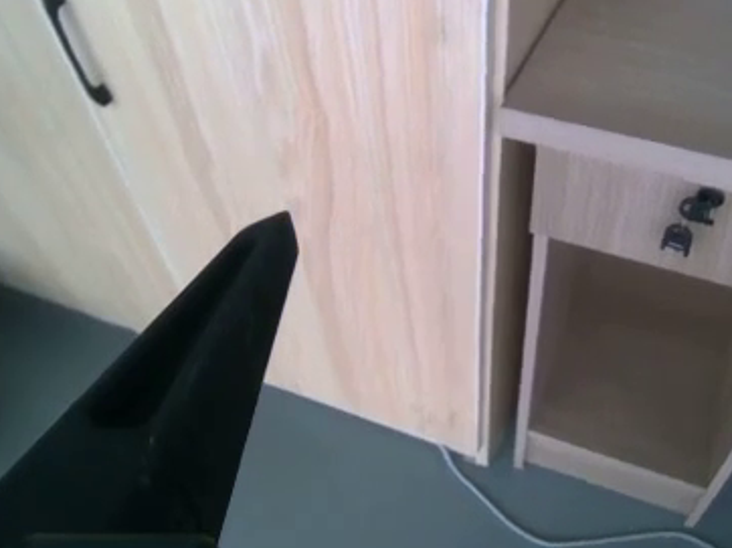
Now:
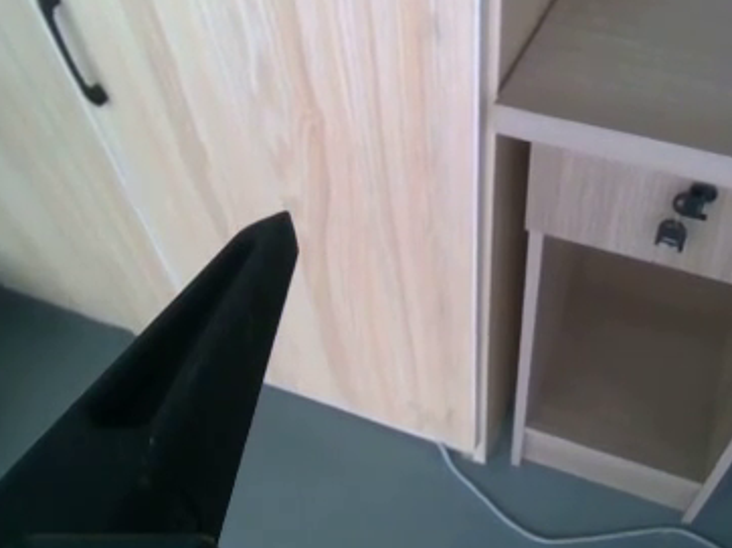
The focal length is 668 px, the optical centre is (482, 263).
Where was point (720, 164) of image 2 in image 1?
[726, 169]
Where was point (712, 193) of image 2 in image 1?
[719, 197]
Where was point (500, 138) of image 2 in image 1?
[506, 141]
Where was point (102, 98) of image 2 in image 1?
[106, 97]
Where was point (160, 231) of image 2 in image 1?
[164, 231]
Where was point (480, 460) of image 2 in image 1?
[482, 462]
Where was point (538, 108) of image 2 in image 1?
[544, 111]
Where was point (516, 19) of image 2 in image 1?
[523, 21]
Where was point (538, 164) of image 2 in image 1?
[544, 167]
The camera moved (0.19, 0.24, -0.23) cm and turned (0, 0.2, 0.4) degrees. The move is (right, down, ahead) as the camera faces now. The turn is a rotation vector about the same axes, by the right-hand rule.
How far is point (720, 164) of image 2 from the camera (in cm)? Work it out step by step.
Match in image 1: (726, 169)
Lens distortion: small
Corrected for the turn = (726, 169) rotated by (0, -0.2, -0.4) degrees = (723, 167)
Parallax in x = 723 - 720 = 3 px, too small to triangulate
Estimated depth: about 46.0 cm
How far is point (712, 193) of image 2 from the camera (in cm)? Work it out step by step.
Match in image 1: (719, 197)
Lens distortion: small
Corrected for the turn = (719, 197) rotated by (0, -0.2, -0.4) degrees = (716, 195)
Parallax in x = 716 - 712 = 4 px, too small to triangulate
Estimated depth: about 48.7 cm
